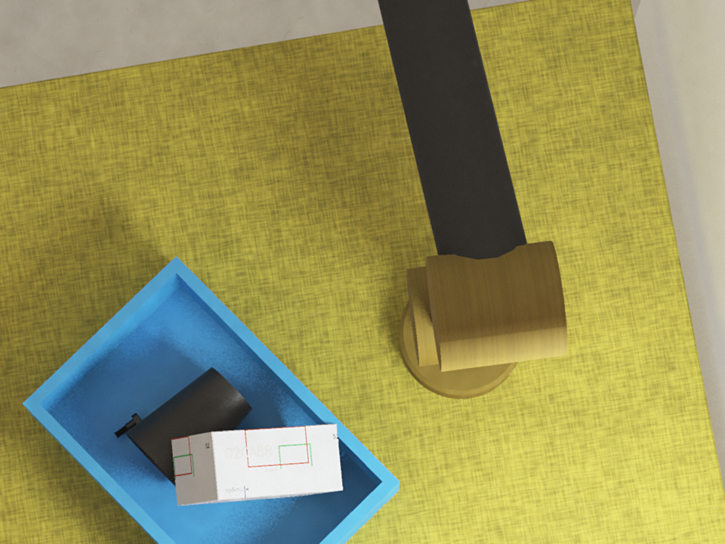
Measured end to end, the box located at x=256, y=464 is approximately 0.15 m.
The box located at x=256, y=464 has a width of 0.06 m.
